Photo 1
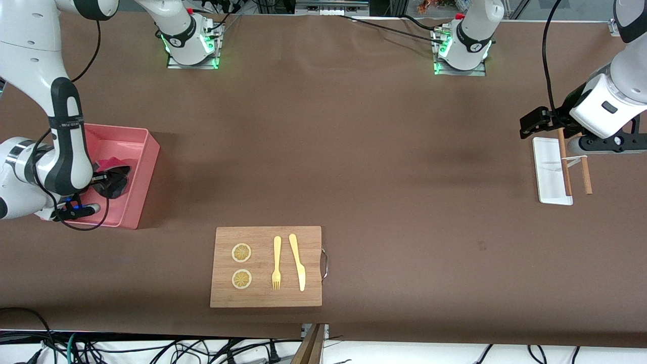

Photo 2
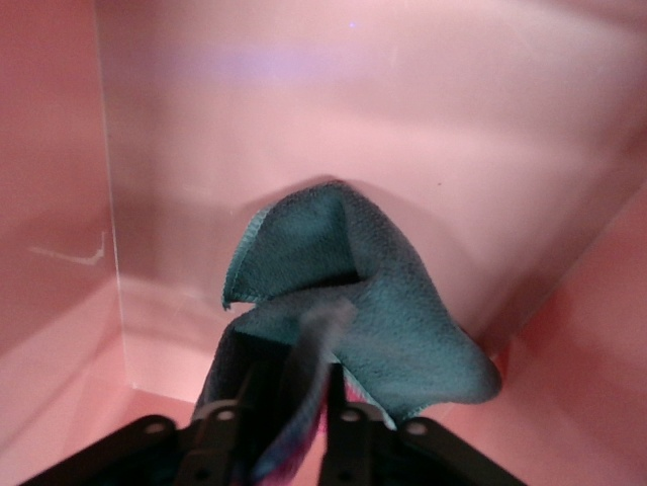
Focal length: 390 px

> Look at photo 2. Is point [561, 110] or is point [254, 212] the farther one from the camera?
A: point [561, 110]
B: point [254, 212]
B
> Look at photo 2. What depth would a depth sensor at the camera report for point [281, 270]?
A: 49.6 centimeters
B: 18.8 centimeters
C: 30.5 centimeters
B
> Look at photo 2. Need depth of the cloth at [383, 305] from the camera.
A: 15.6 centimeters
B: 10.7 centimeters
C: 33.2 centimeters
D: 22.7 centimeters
A
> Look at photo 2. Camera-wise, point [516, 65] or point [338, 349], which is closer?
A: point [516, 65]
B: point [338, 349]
A
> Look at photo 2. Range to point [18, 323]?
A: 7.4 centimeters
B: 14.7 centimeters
B
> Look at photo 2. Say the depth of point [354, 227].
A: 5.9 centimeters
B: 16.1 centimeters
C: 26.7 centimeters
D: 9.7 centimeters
B
